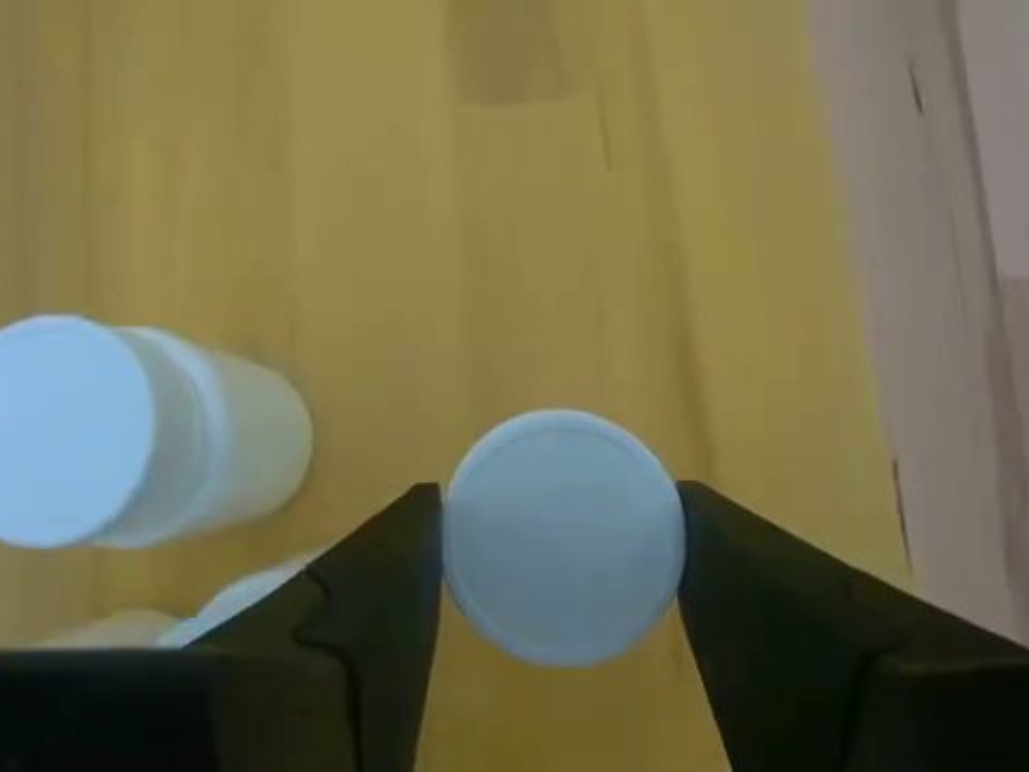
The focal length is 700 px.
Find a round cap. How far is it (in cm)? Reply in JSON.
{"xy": [562, 522], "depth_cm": 9.8}
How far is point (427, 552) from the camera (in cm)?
8.7
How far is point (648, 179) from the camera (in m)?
0.175
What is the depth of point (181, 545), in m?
0.173
